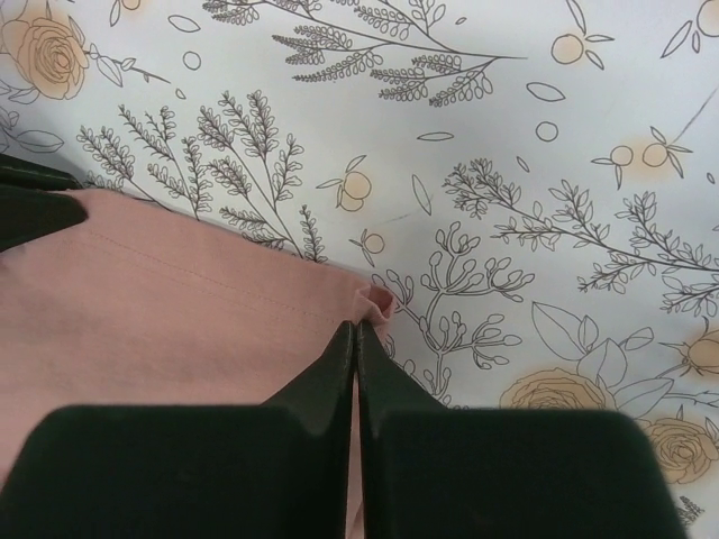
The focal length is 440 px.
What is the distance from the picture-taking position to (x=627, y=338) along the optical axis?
0.473 ft

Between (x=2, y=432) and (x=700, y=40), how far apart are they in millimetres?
290

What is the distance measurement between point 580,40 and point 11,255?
215mm

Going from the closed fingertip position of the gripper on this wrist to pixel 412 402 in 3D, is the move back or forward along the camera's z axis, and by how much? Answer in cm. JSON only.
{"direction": "back", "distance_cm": 6.8}

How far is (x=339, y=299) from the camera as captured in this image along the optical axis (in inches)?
6.18

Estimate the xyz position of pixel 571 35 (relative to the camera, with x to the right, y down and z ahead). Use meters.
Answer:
(0.060, -0.068, 0.124)

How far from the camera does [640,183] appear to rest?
0.429 feet

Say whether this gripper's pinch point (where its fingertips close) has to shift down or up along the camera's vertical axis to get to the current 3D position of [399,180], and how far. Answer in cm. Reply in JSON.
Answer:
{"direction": "up", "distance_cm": 5.0}

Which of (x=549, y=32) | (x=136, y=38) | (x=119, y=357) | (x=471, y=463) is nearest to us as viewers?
(x=471, y=463)

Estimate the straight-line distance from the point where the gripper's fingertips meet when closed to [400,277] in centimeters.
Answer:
2.4

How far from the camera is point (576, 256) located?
140 millimetres

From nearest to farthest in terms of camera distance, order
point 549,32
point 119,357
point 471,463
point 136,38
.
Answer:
point 471,463, point 549,32, point 136,38, point 119,357

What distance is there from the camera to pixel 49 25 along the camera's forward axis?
152 millimetres

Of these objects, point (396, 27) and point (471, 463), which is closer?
point (471, 463)

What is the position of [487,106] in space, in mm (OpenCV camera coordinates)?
(39, -51, 133)

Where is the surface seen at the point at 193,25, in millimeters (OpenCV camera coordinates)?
(-54, -82, 143)

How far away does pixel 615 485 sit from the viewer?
0.099 ft

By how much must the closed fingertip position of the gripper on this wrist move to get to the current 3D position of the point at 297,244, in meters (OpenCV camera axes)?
(-0.021, -0.030, 0.008)

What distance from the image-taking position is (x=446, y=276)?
0.15m

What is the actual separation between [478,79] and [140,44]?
11.3 cm

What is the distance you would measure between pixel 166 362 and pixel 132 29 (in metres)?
0.12

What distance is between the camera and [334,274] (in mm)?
156

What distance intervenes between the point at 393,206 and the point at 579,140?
0.06 m

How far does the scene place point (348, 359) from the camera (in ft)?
0.36

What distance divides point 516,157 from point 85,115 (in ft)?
0.50

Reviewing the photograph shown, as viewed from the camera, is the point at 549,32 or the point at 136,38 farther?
the point at 136,38

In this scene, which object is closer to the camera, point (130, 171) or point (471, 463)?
point (471, 463)
